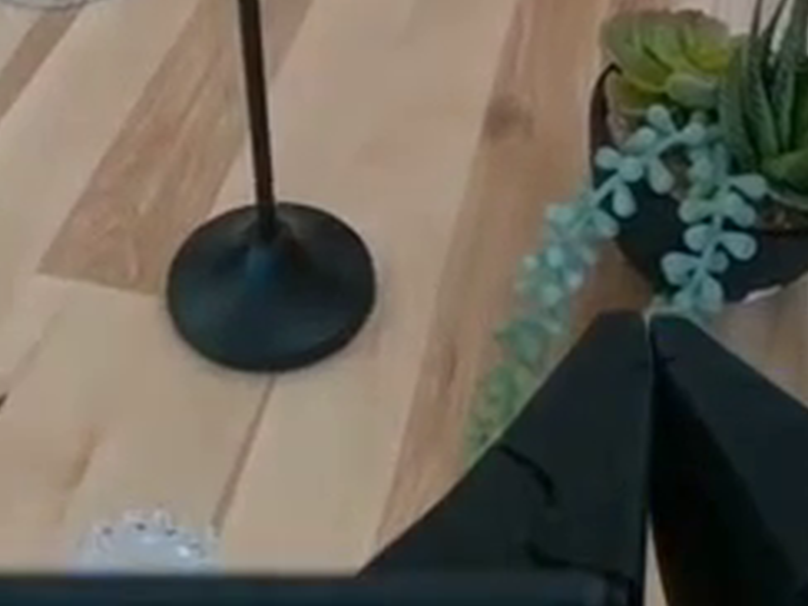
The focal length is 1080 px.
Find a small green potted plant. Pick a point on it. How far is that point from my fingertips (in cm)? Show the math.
Where the fingertips would meet: at (650, 361), depth ≈ 10.9 cm
Small green potted plant: at (759, 130), depth ≈ 32.6 cm
Forward = object depth − fingertip depth = 32.6 − 10.9 = 21.7 cm
Right of the fingertips ≈ 5.4 cm
Down from the fingertips ≈ -3.3 cm
Distance = √(forward² + right² + down²) = √(21.7² + 5.4² + (-3.3)²) = 22.6 cm
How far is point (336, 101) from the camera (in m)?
0.43
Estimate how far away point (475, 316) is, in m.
0.37
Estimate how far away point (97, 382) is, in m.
0.33
